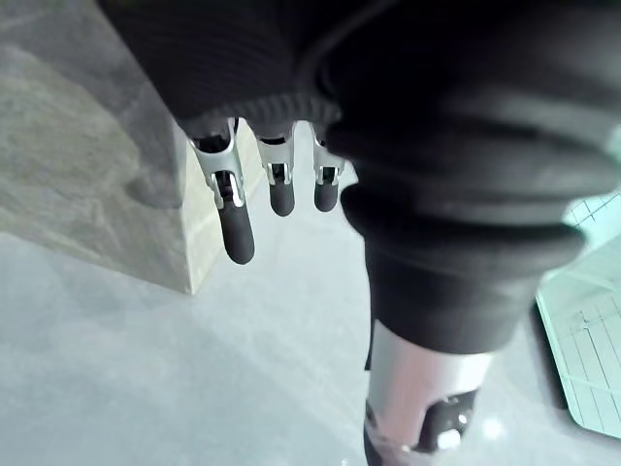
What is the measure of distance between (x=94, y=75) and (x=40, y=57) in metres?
0.018

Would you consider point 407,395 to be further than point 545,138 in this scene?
Yes

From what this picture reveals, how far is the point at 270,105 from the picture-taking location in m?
0.068

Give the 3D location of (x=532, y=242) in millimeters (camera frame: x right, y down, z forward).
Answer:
(38, 0, 53)

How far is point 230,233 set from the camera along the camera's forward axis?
13.1cm

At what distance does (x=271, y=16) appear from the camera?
2.02 inches

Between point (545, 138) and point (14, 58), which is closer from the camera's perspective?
point (545, 138)

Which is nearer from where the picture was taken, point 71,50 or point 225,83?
point 225,83

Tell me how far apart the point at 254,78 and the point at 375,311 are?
0.062 m

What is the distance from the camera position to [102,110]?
9.7 centimetres

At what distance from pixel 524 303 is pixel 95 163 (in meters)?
0.148

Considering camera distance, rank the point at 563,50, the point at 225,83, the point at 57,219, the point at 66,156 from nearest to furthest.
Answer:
1. the point at 563,50
2. the point at 225,83
3. the point at 66,156
4. the point at 57,219

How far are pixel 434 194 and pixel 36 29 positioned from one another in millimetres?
119

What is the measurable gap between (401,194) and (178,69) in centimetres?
5.5

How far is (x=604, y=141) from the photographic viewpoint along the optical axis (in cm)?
4.7

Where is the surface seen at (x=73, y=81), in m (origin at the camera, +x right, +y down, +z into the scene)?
(-0.077, -0.051, 0.092)

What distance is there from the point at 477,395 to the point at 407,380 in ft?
0.525

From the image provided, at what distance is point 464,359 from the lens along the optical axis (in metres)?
0.069

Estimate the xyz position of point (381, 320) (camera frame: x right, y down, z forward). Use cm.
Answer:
(1.6, 2.0, 7.6)

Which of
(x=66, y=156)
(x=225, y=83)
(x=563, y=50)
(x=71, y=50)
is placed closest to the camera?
(x=563, y=50)

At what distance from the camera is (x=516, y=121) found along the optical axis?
0.147ft

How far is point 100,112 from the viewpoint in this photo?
0.320 feet

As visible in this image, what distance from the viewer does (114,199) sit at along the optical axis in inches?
5.02
